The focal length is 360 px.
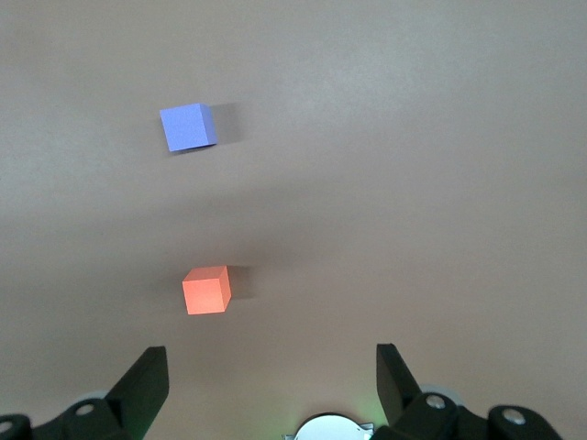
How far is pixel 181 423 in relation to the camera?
71.9 centimetres

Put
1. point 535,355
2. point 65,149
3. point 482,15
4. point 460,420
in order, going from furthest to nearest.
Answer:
point 535,355 → point 65,149 → point 482,15 → point 460,420

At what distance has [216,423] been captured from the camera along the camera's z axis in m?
0.717

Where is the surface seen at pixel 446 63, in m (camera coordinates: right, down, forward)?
(0.231, -0.242, 0.540)

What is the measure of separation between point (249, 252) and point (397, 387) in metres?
0.520

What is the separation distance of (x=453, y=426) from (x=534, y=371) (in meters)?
0.747

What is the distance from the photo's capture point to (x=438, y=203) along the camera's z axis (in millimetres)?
595

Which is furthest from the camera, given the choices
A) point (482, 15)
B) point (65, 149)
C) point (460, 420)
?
point (65, 149)

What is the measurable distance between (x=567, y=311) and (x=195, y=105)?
0.729 m

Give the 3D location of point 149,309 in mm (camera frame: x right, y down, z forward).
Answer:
(-270, 163, 654)

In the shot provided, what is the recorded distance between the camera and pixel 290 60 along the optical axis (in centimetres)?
54.3

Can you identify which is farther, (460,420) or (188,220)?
(188,220)

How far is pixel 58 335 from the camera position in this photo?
2.202 ft

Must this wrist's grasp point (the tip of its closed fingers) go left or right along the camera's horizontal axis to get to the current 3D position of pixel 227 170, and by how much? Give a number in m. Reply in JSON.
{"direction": "left", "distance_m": 0.103}

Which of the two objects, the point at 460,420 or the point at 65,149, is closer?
the point at 460,420

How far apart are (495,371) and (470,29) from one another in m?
0.607

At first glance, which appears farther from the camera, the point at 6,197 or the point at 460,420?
the point at 6,197

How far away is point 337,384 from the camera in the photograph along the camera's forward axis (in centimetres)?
68.8

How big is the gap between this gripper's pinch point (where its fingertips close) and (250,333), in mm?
526

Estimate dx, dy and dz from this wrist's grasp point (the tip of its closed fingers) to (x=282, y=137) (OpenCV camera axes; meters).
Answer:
(-0.011, -0.194, 0.409)

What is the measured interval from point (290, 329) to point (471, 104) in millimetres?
492

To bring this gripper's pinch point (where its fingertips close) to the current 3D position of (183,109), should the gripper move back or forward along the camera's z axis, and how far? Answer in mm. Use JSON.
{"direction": "forward", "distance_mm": 341}

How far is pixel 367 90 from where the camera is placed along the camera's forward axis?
1.811ft

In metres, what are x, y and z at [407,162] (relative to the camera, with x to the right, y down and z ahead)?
(0.183, -0.096, 0.579)

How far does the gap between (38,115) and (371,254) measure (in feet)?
1.962

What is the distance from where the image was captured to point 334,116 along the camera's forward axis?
563 mm

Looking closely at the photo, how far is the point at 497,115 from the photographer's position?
1.829 ft
